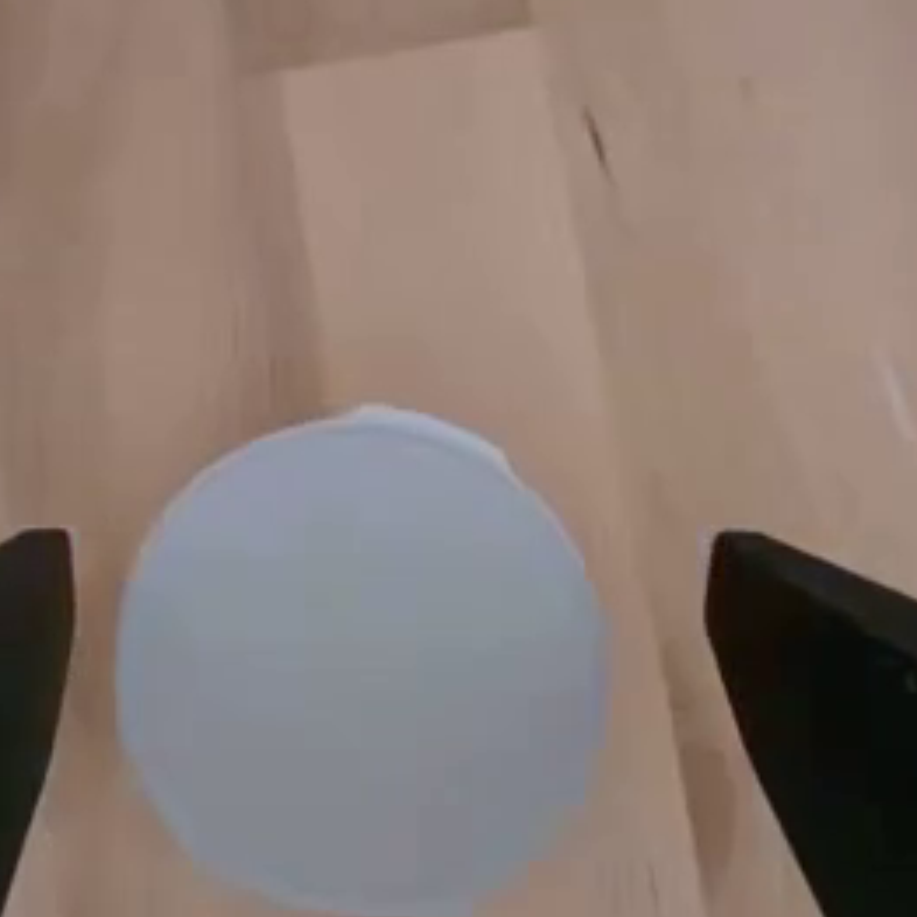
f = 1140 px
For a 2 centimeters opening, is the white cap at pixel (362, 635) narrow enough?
no
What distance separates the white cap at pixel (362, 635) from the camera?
approximately 4.0 inches
